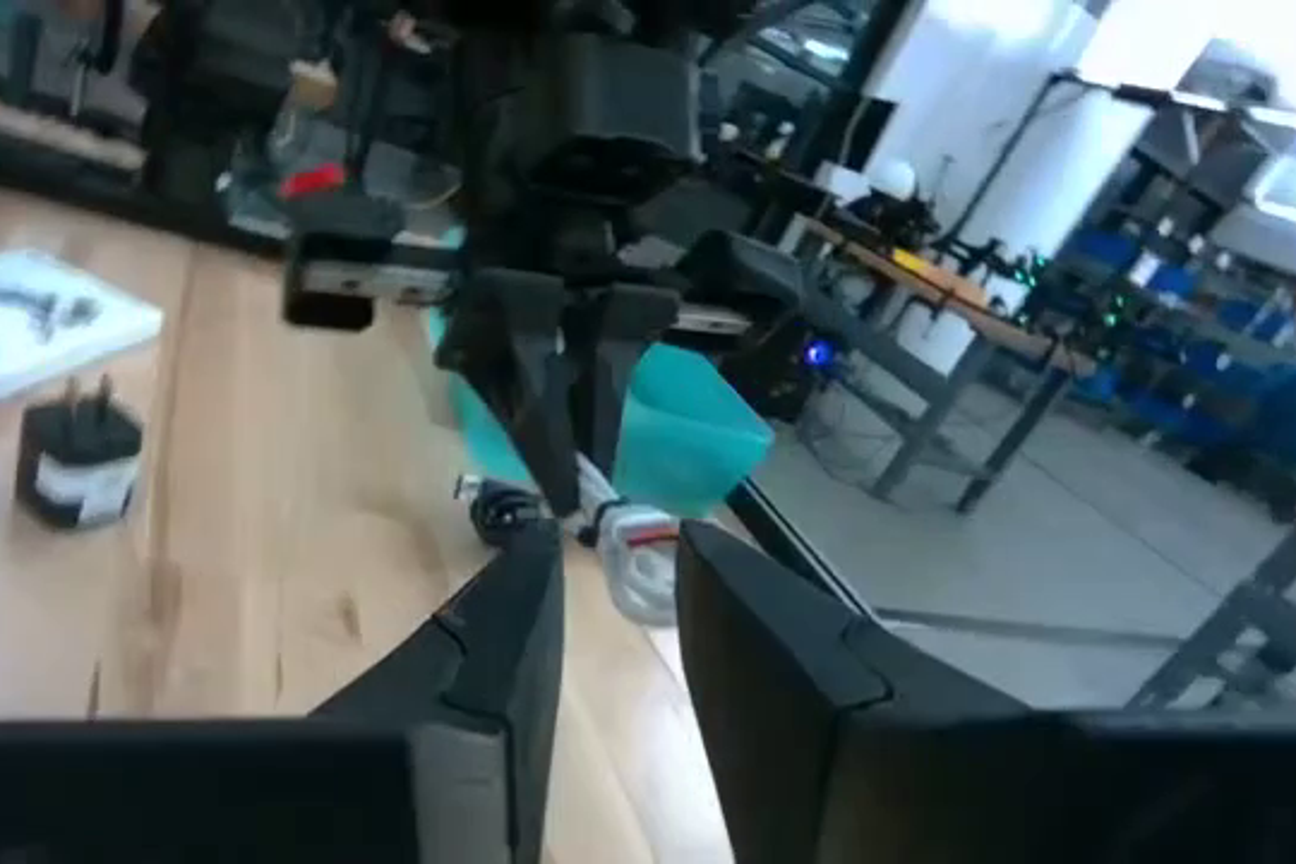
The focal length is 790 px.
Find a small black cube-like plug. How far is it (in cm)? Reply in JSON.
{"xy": [80, 435], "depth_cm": 27.4}
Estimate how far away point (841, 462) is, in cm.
327.4
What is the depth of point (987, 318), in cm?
298.2
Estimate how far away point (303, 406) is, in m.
0.42
